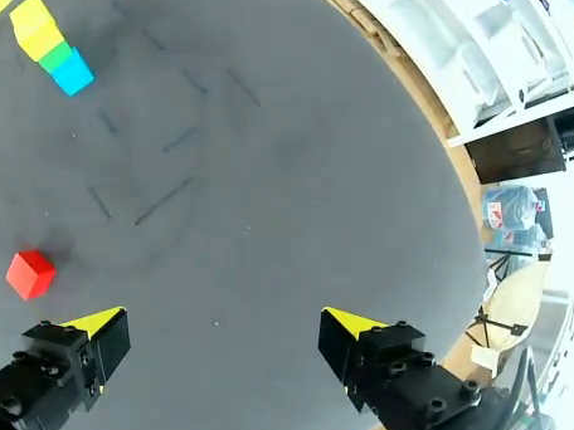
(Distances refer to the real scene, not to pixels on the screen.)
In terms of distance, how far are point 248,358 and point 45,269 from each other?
0.634 feet

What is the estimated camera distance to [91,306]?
0.557 feet

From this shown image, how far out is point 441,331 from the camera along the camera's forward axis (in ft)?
0.921

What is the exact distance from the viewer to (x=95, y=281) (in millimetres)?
173

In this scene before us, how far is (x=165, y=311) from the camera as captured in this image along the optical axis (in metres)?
0.190

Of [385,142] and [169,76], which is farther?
[385,142]

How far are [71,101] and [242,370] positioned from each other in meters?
0.299

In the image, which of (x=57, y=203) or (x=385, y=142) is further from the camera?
(x=385, y=142)

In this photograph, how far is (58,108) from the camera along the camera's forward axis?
0.542ft

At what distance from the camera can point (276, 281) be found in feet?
0.716

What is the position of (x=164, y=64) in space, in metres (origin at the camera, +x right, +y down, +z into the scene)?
(-0.105, -0.140, 0.197)

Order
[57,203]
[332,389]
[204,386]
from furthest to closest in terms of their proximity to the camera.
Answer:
[332,389]
[204,386]
[57,203]

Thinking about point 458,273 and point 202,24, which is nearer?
point 202,24

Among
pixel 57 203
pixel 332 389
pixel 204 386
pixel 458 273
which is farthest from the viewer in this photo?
pixel 458 273

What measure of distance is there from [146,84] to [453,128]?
1.598 m

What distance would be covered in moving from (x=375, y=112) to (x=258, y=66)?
0.417ft

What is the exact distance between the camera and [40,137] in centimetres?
15.9

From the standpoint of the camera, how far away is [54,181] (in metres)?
0.164

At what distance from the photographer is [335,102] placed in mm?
242

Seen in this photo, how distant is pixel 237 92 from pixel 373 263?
20.1 cm

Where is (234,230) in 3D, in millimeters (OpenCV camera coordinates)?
(-42, 13, 210)

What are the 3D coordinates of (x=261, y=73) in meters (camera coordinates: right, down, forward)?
(-0.019, -0.131, 0.222)

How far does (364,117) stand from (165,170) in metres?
0.196
